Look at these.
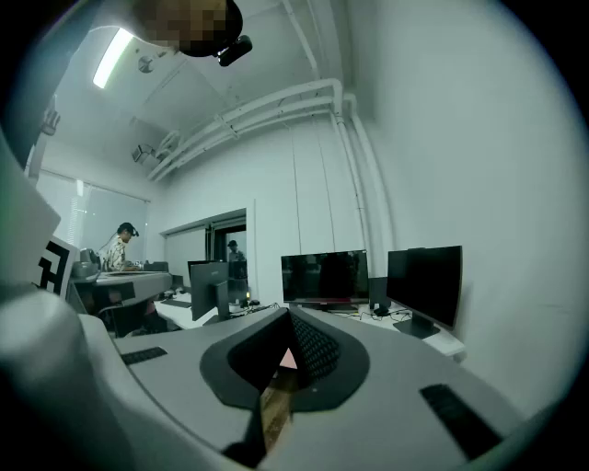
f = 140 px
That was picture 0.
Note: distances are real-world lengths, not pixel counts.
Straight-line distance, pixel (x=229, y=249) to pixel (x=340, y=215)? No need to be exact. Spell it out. one hundred forty-three centimetres
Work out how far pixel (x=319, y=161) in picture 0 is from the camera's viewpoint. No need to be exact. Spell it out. one hundred twenty-nine centimetres
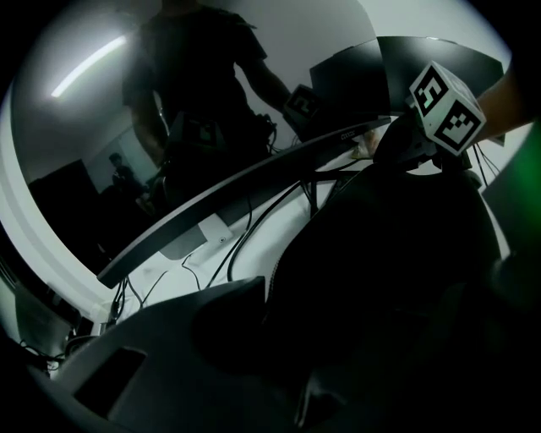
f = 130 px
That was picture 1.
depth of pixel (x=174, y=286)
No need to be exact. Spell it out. seventeen centimetres
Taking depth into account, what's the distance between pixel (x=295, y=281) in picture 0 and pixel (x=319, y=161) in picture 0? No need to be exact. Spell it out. one hundred sixteen centimetres
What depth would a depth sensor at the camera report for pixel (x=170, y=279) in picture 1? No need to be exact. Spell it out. eighteen centimetres
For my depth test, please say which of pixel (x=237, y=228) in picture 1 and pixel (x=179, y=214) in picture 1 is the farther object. pixel (x=237, y=228) in picture 1
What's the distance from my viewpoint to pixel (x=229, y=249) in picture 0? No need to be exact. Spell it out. one hundred seventy-five centimetres
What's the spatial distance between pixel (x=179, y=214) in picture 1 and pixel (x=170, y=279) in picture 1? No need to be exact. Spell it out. nineteen centimetres
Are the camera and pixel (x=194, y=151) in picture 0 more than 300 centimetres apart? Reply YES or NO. NO
